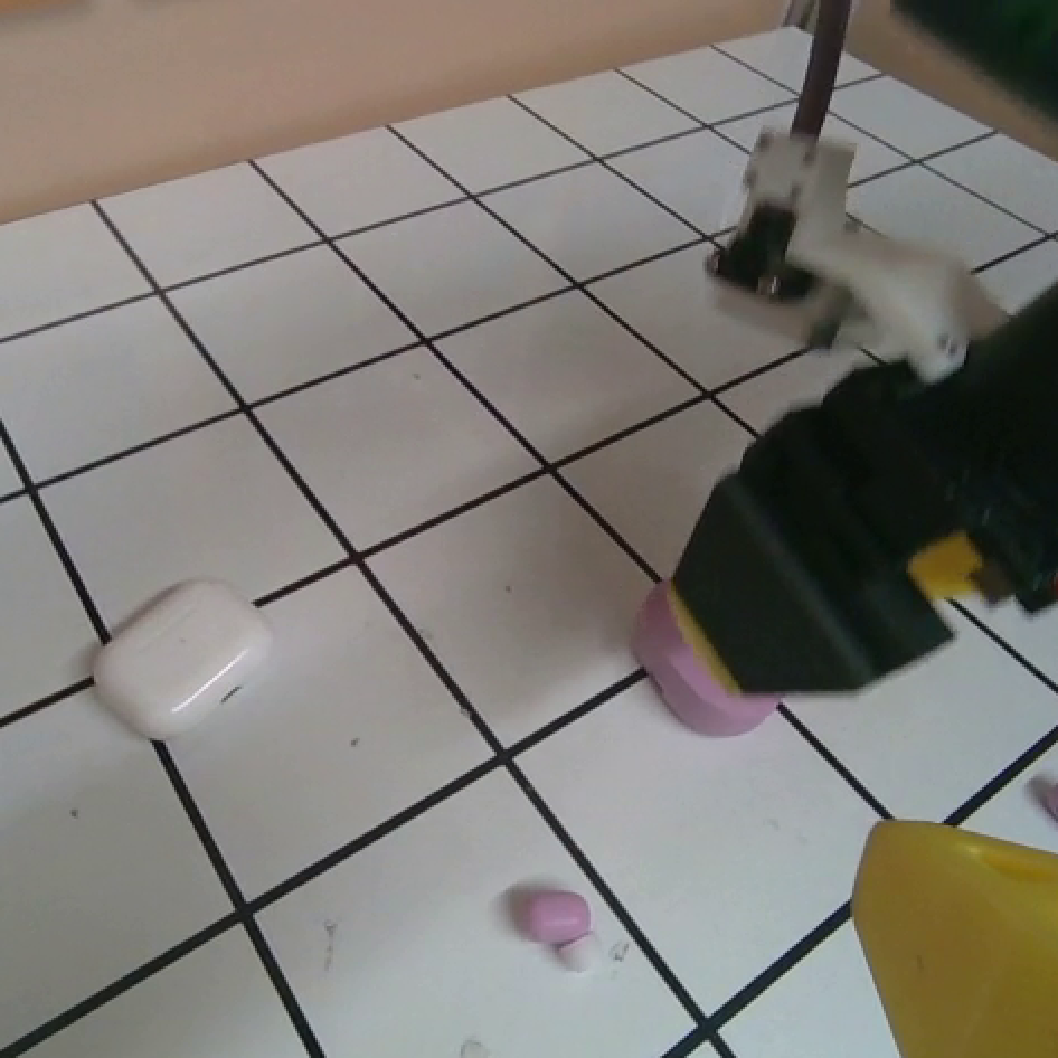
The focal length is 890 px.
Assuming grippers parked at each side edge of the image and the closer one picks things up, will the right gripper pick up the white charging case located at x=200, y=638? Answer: No
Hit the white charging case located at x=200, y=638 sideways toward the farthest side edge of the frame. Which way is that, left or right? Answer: Right
